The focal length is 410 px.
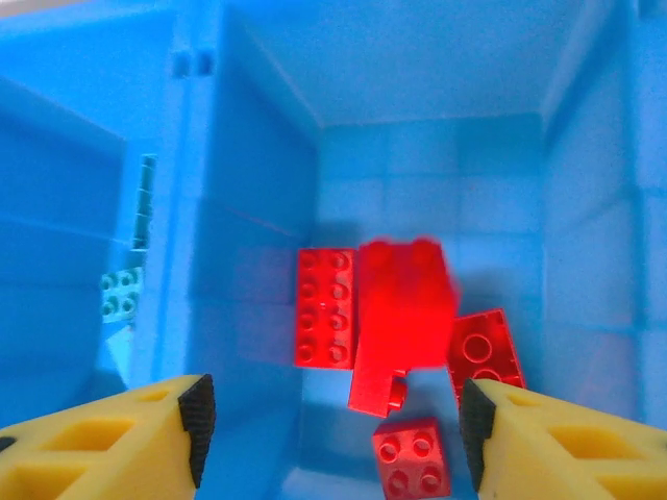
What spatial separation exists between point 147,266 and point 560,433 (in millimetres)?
133

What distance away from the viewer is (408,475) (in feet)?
0.62

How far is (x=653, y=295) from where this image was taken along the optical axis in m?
0.10

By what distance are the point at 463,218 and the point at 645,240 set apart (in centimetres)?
11.7

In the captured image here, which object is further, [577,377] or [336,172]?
[336,172]

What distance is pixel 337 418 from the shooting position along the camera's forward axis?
22.6cm

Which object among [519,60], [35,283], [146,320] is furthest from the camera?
[35,283]

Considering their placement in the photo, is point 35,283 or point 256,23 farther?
point 35,283

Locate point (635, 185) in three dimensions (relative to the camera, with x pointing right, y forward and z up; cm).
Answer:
(8.2, 11.0, 1.7)

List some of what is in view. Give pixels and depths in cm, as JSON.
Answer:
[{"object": "blurred red brick", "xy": [401, 313], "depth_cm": 18.2}]

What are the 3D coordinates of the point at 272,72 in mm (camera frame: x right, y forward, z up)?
(-27, 188, 82)

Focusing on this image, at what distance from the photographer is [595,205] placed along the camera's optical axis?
0.451 ft

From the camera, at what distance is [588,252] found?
0.14 metres

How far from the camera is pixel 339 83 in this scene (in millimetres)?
201

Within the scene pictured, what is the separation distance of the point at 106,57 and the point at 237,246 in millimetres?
116

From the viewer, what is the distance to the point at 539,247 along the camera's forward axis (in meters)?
0.21

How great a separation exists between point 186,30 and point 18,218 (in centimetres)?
15.7

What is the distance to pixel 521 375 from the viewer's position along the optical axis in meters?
0.18
